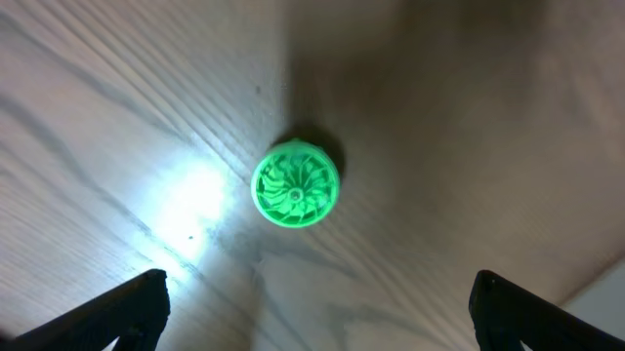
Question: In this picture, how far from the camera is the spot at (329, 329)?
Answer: 24.4 cm

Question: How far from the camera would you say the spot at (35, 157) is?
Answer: 19.6 cm

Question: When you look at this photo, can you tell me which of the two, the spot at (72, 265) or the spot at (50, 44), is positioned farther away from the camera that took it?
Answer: the spot at (72, 265)

